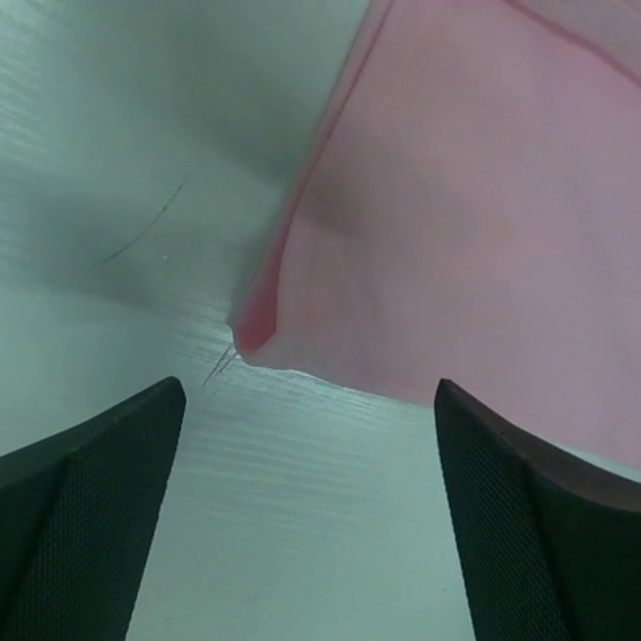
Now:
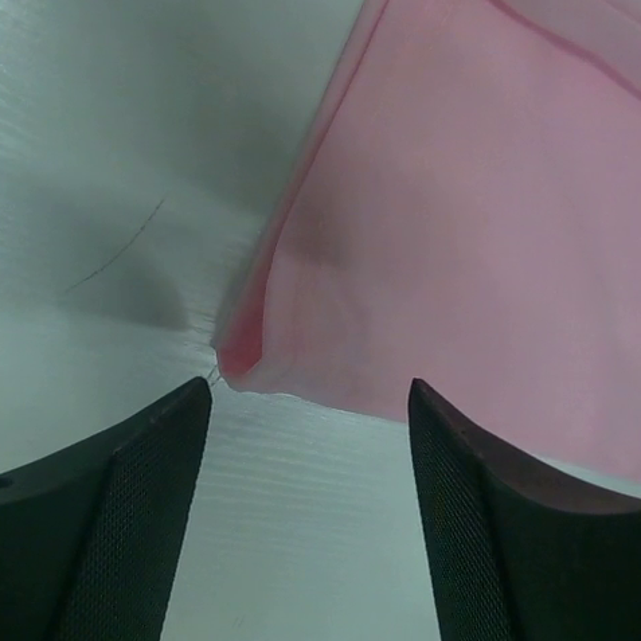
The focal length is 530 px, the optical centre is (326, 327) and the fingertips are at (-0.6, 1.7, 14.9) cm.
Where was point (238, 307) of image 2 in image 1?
[253, 286]
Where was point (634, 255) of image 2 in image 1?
[639, 245]
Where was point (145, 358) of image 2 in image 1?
[164, 335]
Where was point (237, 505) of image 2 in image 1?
[245, 482]
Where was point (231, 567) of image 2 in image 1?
[239, 544]
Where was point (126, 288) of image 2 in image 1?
[149, 265]
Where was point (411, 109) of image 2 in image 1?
[419, 100]
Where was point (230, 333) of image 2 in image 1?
[245, 311]
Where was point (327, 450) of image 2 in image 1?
[336, 429]
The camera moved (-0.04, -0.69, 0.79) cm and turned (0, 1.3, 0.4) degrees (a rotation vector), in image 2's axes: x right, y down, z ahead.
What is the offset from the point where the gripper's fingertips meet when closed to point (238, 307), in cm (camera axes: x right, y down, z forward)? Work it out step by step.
Same point in image 1: (253, 286)
Lens distortion: small
With the camera's turn undone = (253, 286) rotated by (0, -1.3, -0.4) degrees = (240, 286)
Parallax in y = 286 − 307 = -21 px
Pixels from centre = 286 − 327 = -41 px
Depth = (focal length × move down − pixels from centre × move ahead) / parallax = (530 × (-0.69) − (-41) × 0.79) / (-21) = (-365.7 − (-32.39)) / (-21) = -333.31 / (-21) = 15.9 cm
Right of the camera = (x − centre x) × depth / focal length = (238 − 326) × 15.9 / 530 = -2.6 cm
Down from the camera = (y − centre y) × depth / focal length = (307 − 327) × 15.9 / 530 = -0.6 cm
Offset = (right, down, depth) − fingertips = (-2.6, -0.6, 15.9) − (-0.6, 1.7, 14.9) = (-2.0, -2.3, 1.0) cm
Would the fingertips close on that exact spot? no
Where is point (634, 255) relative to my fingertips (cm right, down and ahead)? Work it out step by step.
Same point in image 1: (639, 245)
Lens distortion: small, but the shift is too small to rely on once the turn is undone
Depth ≈ 21.5 cm
Right of the camera ≈ 12.7 cm
Down from the camera ≈ -2.9 cm
Offset = (right, down, depth) − fingertips = (12.7, -2.9, 21.5) − (-0.6, 1.7, 14.9) = (13.3, -4.6, 6.6) cm
Would the fingertips close on that exact spot? no
